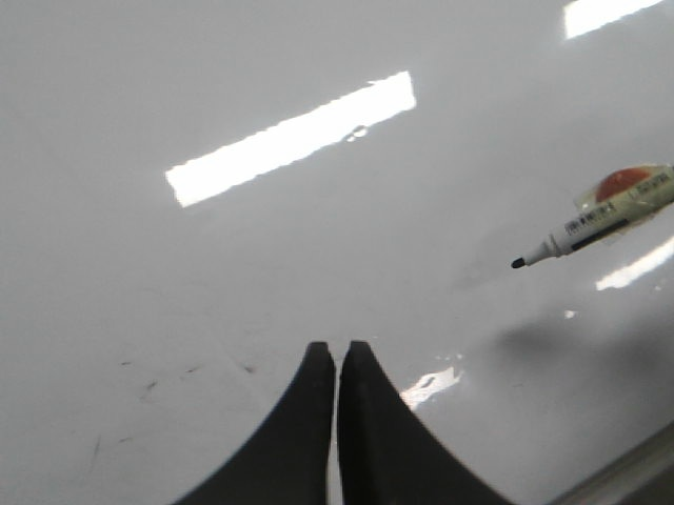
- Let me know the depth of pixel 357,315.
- 30.3 centimetres, roughly.
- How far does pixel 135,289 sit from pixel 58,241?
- I get 5.2 centimetres.
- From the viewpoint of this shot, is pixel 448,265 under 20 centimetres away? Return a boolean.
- false
